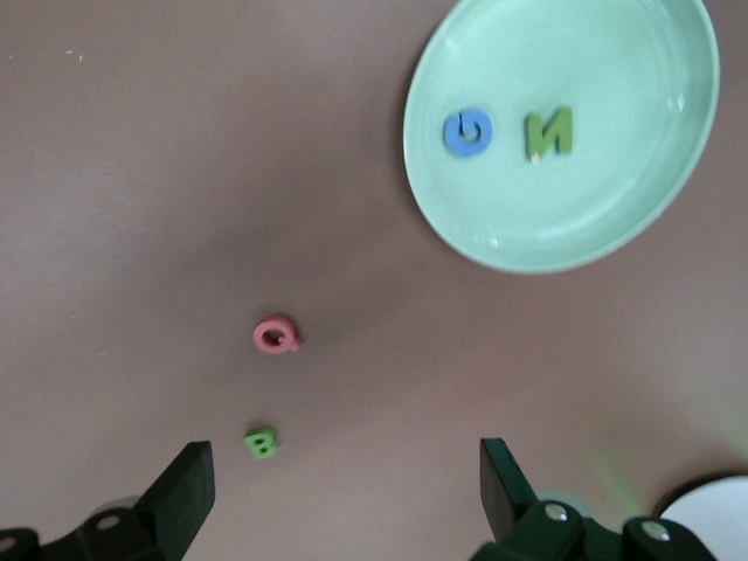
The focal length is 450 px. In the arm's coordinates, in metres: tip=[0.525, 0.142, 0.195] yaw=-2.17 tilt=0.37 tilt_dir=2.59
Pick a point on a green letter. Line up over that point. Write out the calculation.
Green letter: at (559, 131)
Going straight down, the gripper lands at: (352, 239)
Offset right in the image ≈ 0.140 m
Offset up in the image ≈ 0.076 m
Image right, in the arm's axes = (cos(yaw), sin(yaw)) = (cos(-2.17), sin(-2.17)) = (-0.564, -0.826)
Image up, in the arm's axes = (-sin(yaw), cos(yaw)) = (0.826, -0.564)
Move = offset right × image right + offset up × image up = 0.140 × (-0.564, -0.826) + 0.076 × (0.826, -0.564) = (-0.016, -0.159) m
Target = tip + move = (0.525, 0.142) + (-0.016, -0.159) = (0.509, -0.017) m
Length of the move = √((-0.016)² + (-0.159)²) = 0.160 m
Lined up to begin with (within 0.02 m)? 0.160 ≥ 0.02, so no
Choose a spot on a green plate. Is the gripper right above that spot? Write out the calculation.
Green plate: at (632, 64)
Going straight down, the gripper lands at: (352, 239)
Offset right in the image ≈ 0.184 m
Offset up in the image ≈ 0.117 m
Image right, in the arm's axes = (cos(yaw), sin(yaw)) = (cos(-2.17), sin(-2.17)) = (-0.564, -0.826)
Image up, in the arm's axes = (-sin(yaw), cos(yaw)) = (0.826, -0.564)
Move = offset right × image right + offset up × image up = 0.184 × (-0.564, -0.826) + 0.117 × (0.826, -0.564) = (-0.007, -0.218) m
Target = tip + move = (0.525, 0.142) + (-0.007, -0.218) = (0.518, -0.076) m
Length of the move = √((-0.007)² + (-0.218)²) = 0.218 m
Lined up (within 0.02 m)? 0.218 ≥ 0.02, so no
